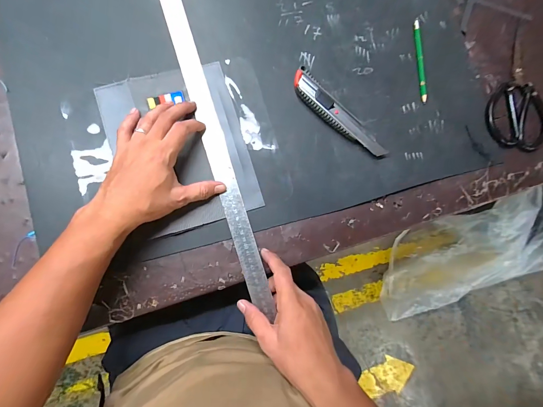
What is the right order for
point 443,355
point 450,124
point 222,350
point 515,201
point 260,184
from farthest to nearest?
point 443,355
point 515,201
point 450,124
point 260,184
point 222,350

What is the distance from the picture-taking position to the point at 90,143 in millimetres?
366

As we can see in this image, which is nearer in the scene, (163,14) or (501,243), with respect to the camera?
(163,14)

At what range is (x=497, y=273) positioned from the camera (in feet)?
3.561

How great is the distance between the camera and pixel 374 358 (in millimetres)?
1184

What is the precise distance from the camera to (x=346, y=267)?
1.191 m

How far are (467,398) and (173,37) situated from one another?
1.710 metres

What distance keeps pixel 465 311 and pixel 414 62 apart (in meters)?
1.259

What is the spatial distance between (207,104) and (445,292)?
1.150m

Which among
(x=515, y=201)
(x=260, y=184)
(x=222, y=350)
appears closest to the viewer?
(x=222, y=350)

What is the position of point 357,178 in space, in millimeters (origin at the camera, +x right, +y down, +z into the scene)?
(127, -37, 405)

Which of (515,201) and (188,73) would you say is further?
(515,201)

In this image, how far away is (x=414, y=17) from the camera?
449 mm

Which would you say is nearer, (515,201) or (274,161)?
(274,161)

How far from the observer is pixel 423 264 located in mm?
1165

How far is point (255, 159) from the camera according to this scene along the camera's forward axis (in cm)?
38.9

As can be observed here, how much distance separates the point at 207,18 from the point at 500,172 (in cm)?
51.3

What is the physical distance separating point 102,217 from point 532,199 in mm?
1514

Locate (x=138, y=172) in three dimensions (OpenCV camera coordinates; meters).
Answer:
(-0.150, -0.035, 0.309)

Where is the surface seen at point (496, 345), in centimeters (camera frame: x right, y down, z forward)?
(103.1, 65.0, 125.9)

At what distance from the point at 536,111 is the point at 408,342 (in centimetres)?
111.0

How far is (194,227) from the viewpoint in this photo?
0.368m

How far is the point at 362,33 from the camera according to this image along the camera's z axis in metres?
0.432
